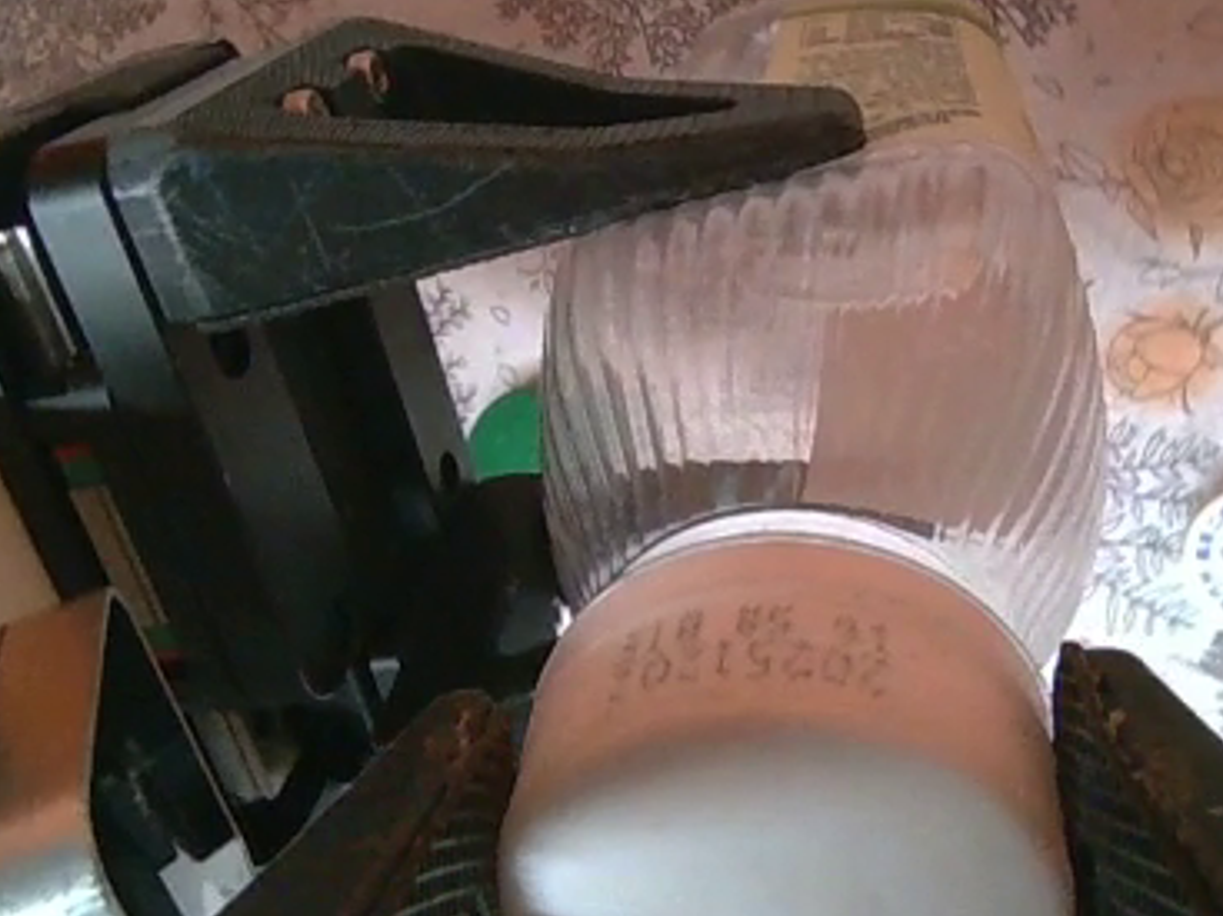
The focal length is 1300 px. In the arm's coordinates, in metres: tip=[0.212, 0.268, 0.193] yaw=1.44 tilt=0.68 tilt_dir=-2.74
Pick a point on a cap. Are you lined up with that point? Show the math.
Cap: at (784, 824)
Going straight down, the gripper lands at: (775, 736)
Error right in the image ≈ 0.004 m
Error up in the image ≈ -0.002 m
Image right, in the arm's axes = (cos(yaw), sin(yaw)) = (cos(1.44), sin(1.44)) = (0.130, 0.991)
Image up, in the arm's axes = (-sin(yaw), cos(yaw)) = (-0.991, 0.130)
Move = error right · image right + error up · image up = 0.004 · (0.130, 0.991) + (-0.002) · (-0.991, 0.130) = (0.003, 0.004) m
Target = tip + move = (0.212, 0.268) + (0.003, 0.004) = (0.215, 0.272) m
Length of the move = √(0.003² + 0.004²) = 0.005 m
Lined up (within 0.02 m)? 0.005 < 0.02, so yes
